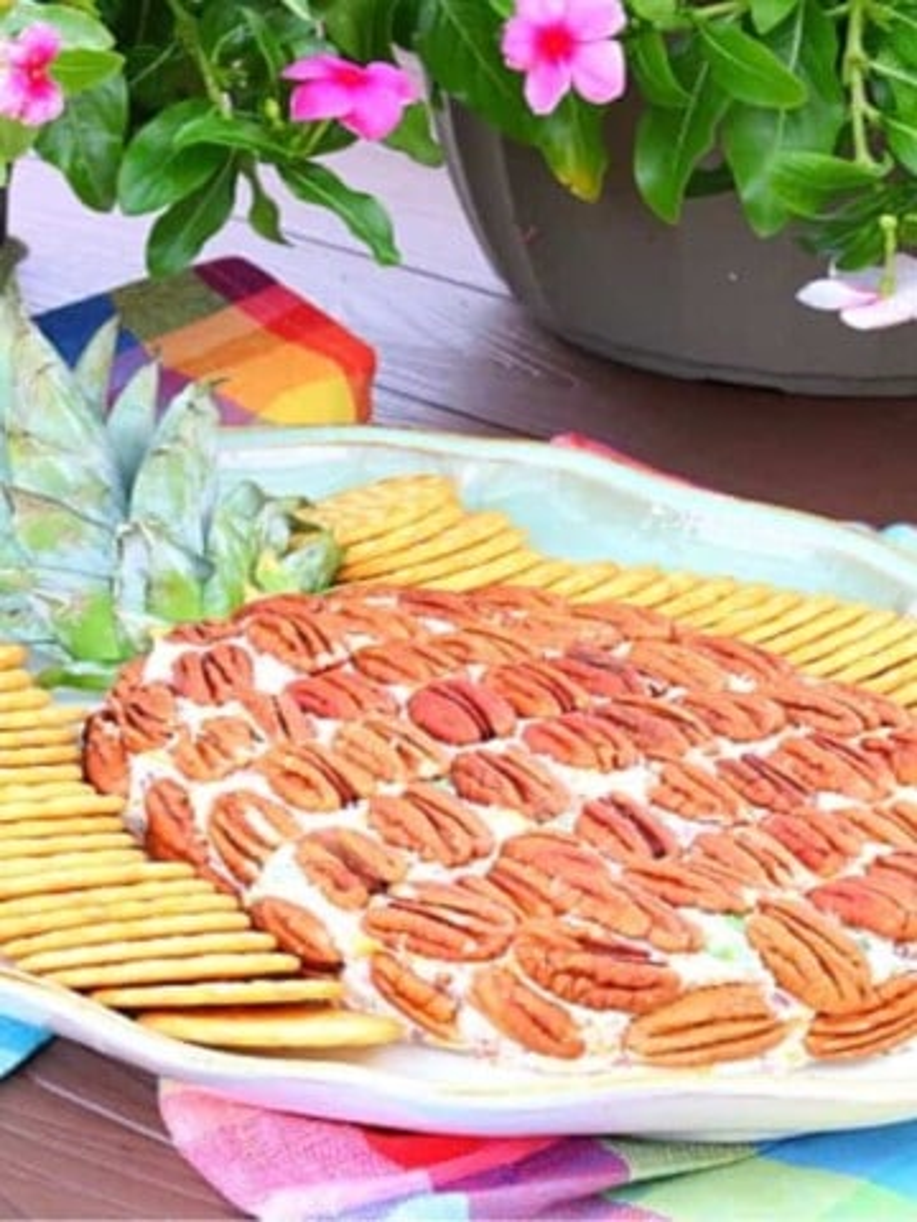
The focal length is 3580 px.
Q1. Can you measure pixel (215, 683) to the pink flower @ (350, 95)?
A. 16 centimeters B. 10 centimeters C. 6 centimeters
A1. A

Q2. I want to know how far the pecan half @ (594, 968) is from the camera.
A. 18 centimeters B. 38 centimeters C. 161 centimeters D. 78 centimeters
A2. D

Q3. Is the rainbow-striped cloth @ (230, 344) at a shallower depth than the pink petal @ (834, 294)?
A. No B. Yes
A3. A

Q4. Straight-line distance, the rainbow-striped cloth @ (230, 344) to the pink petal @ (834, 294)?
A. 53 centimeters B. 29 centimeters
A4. B

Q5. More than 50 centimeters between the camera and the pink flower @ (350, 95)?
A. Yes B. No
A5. A

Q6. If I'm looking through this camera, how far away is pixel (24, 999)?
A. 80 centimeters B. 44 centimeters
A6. A

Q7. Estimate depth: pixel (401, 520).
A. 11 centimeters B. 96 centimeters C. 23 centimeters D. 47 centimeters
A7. B

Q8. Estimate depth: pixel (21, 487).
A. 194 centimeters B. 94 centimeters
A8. B

